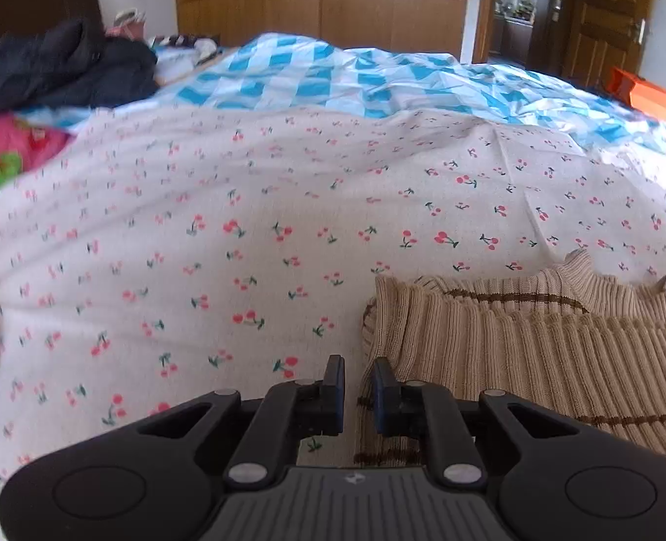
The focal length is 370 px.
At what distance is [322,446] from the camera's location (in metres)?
0.150

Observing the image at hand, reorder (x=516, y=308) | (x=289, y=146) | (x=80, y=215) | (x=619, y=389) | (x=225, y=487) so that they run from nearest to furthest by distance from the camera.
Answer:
(x=225, y=487) → (x=619, y=389) → (x=516, y=308) → (x=80, y=215) → (x=289, y=146)

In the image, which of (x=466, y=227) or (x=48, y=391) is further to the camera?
(x=466, y=227)

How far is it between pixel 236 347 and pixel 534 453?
6.34 inches

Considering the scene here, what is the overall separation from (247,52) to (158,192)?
29.77 inches

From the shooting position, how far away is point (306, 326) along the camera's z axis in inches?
7.99

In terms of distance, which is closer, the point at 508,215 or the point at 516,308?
the point at 516,308

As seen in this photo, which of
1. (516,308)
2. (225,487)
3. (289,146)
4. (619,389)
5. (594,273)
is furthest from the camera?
(289,146)

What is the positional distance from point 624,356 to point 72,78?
78.2 cm

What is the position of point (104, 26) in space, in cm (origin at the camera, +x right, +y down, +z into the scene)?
(-82.9, -87.2, 89.3)

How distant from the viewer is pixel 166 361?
0.583 feet

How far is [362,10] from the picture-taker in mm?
1650

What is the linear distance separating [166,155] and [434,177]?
0.282 metres

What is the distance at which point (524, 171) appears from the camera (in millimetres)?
331

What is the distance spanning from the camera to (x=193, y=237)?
0.830ft

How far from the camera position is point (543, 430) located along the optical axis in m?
0.071

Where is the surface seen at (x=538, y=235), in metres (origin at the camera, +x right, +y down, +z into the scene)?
(0.166, -0.029, 0.262)

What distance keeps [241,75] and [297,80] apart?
0.419ft

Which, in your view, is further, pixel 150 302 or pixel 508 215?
pixel 508 215

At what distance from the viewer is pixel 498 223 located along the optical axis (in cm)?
27.5

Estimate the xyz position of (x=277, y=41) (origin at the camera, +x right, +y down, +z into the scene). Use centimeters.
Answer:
(-16.0, -63.2, 86.0)

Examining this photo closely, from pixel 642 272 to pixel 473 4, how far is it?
255.7 centimetres

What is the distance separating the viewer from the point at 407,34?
174.6 cm
